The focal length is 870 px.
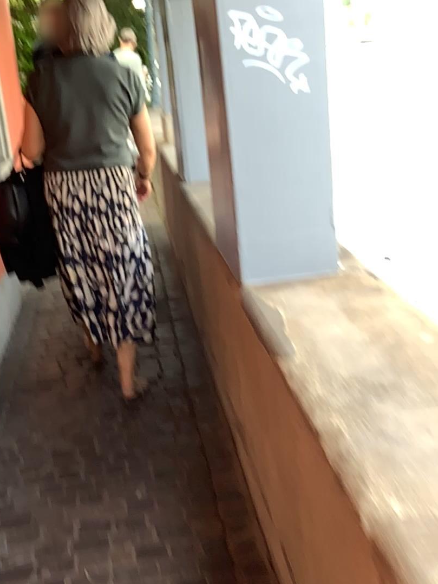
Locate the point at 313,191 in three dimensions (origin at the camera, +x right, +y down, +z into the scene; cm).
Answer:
(26, -28, 244)

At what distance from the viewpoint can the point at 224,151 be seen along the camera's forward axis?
239 centimetres

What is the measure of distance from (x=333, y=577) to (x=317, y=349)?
1.74 ft

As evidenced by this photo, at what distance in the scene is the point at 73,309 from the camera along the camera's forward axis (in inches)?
146

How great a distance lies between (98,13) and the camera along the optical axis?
11.3 feet

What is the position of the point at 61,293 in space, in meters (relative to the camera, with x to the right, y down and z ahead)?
(-0.68, 0.01, 3.73)

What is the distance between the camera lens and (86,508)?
2794mm

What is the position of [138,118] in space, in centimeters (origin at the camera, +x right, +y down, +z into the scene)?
(-33, -71, 360)

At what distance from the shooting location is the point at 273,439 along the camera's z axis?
7.12 feet

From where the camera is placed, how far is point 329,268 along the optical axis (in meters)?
2.53

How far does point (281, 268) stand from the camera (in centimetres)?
248

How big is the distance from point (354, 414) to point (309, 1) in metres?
1.18

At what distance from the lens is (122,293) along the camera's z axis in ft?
11.8

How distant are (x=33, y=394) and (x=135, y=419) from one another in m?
0.61

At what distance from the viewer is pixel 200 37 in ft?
7.84
